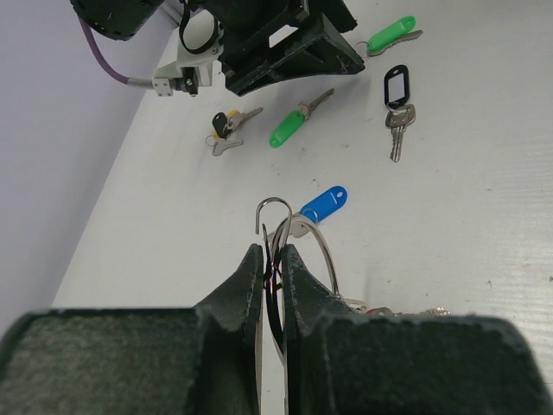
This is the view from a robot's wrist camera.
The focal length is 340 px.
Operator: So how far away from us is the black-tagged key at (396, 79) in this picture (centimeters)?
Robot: 30.1 cm
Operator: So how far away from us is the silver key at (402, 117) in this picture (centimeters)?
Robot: 28.2 cm
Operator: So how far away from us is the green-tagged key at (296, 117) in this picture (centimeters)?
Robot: 36.1 cm
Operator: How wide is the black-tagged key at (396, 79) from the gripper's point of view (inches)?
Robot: 0.9 in
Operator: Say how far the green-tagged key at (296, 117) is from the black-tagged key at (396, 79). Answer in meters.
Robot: 0.106 m
